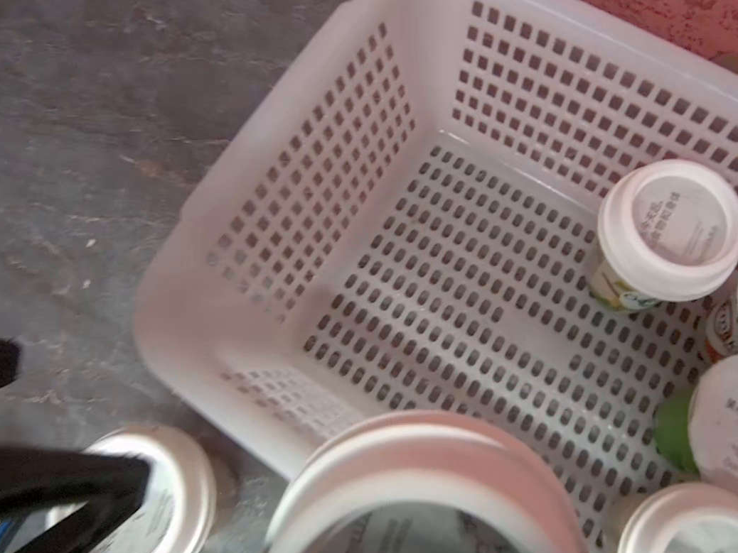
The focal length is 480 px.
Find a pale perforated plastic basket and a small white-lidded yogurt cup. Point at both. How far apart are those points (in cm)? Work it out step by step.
Pale perforated plastic basket: pixel (371, 268), depth ≈ 32.8 cm
Small white-lidded yogurt cup: pixel (670, 221), depth ≈ 25.8 cm
Offset in the image plane ≈ 16.9 cm
Depth offset = 32.8 - 25.8 = 7.0 cm
Total distance = √(offset in the image plane² + depth offset²) = √(16.9² + 7.0²) = 18.3 cm
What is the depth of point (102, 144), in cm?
36.3
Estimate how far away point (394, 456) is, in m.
0.09
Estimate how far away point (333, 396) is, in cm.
29.9
